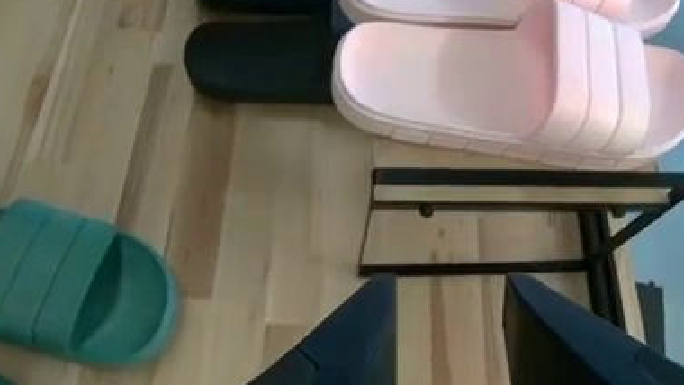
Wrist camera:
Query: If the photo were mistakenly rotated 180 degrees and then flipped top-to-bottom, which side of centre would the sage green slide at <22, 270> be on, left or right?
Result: Right
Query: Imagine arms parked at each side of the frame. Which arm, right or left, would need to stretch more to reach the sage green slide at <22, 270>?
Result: Right
